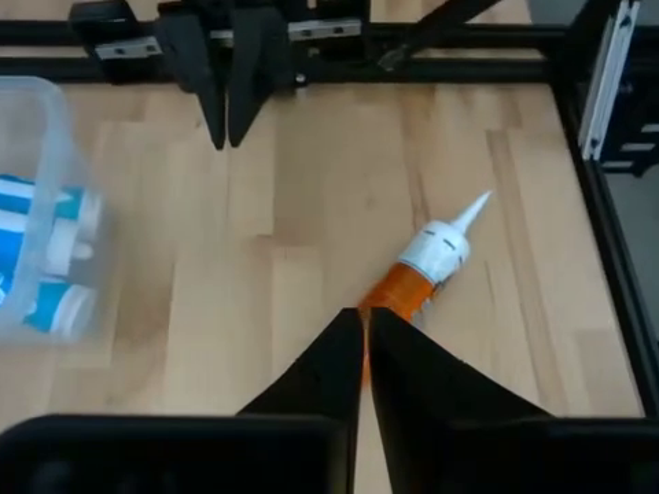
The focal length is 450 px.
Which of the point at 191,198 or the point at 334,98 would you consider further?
the point at 334,98

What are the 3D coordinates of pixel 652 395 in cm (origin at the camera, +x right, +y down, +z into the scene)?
(29.8, 13.7, 40.6)

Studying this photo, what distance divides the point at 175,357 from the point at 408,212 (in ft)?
0.892

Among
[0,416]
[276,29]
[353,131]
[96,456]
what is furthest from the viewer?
[353,131]

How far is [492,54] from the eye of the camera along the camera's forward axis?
55.8 centimetres

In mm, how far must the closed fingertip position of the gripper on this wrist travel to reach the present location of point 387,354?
26

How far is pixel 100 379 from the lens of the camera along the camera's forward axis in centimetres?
38.9

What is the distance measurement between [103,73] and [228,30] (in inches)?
11.56

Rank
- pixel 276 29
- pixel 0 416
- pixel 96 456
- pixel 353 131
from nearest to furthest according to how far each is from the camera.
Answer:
1. pixel 96 456
2. pixel 276 29
3. pixel 0 416
4. pixel 353 131

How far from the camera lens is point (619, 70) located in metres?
0.478

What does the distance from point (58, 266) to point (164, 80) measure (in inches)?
10.56

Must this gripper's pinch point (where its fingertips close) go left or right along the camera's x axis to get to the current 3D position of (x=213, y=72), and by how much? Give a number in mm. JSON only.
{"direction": "left", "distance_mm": 86}

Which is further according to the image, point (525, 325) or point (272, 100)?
point (272, 100)

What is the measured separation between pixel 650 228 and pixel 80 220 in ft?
5.630

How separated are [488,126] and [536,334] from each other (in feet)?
0.807

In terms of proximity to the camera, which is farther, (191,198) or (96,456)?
(191,198)

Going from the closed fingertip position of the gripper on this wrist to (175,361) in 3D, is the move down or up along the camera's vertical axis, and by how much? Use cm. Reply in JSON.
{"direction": "down", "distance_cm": 8.3}

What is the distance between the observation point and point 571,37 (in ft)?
1.679

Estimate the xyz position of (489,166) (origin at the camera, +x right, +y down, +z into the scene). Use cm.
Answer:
(18.0, -9.0, 50.2)

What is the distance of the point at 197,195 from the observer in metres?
0.466

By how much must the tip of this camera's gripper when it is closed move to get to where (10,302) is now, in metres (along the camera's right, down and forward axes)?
(-0.202, 0.013, 0.154)

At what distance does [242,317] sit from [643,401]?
1.255ft

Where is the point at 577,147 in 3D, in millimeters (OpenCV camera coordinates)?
(290, -117, 520)

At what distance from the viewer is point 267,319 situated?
41.8 centimetres

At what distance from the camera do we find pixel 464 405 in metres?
0.061

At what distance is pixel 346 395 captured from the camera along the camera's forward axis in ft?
0.209

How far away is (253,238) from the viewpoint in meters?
0.450
